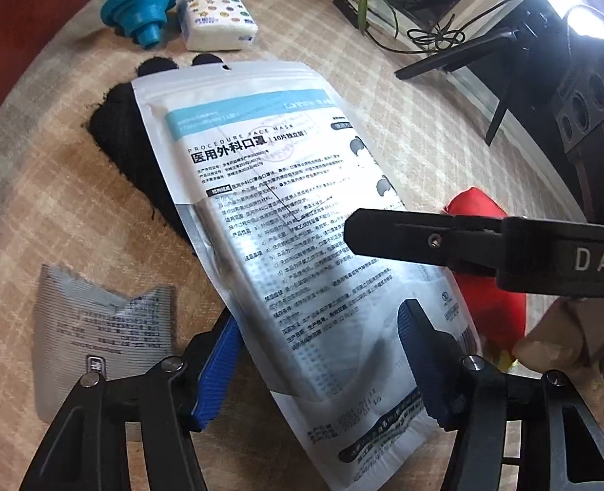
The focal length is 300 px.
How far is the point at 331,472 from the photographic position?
0.324 feet

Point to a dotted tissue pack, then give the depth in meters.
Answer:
(215, 16), 0.168 meters

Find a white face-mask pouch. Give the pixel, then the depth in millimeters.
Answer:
(281, 214), 130 millimeters

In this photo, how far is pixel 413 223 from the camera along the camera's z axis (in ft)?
0.332

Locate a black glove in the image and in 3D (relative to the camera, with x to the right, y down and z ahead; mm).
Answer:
(126,142), at (-89, -50, 125)

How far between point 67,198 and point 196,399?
0.125 m

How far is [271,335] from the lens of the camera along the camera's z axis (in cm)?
11.4

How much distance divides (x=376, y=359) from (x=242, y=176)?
3.94 inches

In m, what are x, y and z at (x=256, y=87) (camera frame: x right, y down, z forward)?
(-0.028, -0.090, 0.154)

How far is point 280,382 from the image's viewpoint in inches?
4.43

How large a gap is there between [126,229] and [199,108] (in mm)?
72

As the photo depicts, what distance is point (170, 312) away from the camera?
5.03 inches

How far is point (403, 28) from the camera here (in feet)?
1.173

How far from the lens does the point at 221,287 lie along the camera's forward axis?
0.380 ft

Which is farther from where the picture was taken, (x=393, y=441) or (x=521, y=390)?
(x=393, y=441)

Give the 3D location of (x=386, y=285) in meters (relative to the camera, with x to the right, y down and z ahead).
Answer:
(0.040, 0.019, 0.138)

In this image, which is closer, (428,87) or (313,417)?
(313,417)

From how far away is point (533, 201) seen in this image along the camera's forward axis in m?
0.379

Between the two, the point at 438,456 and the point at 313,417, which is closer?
the point at 313,417

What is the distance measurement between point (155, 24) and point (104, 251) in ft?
0.538

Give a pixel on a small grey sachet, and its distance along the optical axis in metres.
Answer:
[102,332], 0.101 metres

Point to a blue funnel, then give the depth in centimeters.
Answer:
[140, 9], 13.7 centimeters
